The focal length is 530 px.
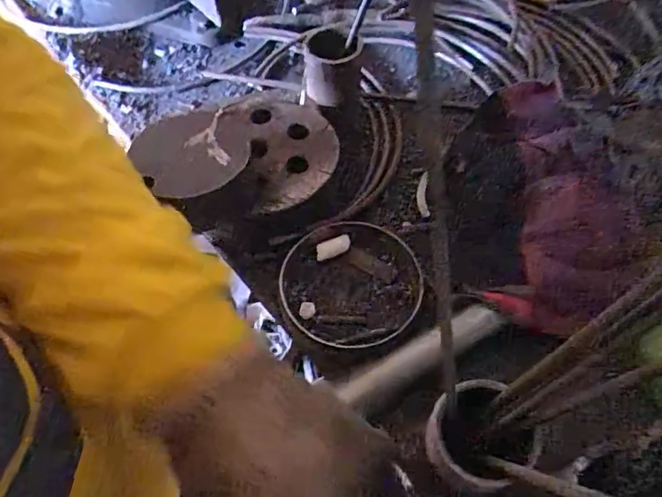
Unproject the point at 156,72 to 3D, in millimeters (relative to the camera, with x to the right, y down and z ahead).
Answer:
(-153, -155, 464)

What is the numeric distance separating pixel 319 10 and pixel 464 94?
15.7cm

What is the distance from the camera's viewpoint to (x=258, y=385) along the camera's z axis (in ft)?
0.676

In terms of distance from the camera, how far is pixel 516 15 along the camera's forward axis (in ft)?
1.518

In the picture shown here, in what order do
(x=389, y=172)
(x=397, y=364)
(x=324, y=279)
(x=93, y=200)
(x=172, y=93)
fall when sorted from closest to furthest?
(x=93, y=200)
(x=397, y=364)
(x=324, y=279)
(x=389, y=172)
(x=172, y=93)

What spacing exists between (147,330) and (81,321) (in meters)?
0.031

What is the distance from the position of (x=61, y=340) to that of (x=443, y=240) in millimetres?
233

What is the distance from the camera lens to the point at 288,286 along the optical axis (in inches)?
13.68

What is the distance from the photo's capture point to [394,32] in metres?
0.481

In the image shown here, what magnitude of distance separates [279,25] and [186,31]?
8.5 centimetres

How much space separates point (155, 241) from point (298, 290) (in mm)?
138

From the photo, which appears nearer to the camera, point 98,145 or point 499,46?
point 98,145

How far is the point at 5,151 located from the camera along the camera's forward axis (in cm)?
22.1

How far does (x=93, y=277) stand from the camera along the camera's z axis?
21.0 centimetres

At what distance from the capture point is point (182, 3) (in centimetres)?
46.3

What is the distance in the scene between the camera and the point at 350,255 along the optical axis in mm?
357

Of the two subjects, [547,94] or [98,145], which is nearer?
[98,145]

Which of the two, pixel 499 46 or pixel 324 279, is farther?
pixel 499 46

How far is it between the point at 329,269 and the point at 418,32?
256 mm

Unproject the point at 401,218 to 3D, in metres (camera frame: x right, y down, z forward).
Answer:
(0.050, -0.021, 0.373)

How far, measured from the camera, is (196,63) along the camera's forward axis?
47.7cm

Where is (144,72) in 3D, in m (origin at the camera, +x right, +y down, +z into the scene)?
(-0.163, -0.154, 0.462)

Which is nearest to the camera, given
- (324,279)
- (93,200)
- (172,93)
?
(93,200)
